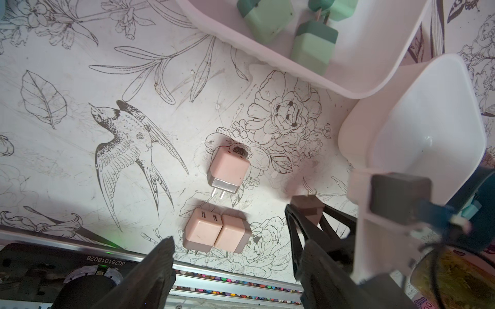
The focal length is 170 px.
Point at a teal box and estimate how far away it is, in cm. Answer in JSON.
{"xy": [315, 40], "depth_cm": 18.8}
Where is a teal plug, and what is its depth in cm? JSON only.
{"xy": [267, 15], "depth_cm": 16.9}
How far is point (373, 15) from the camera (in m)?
0.210
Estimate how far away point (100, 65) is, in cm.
16.9
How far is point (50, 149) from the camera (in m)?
0.179
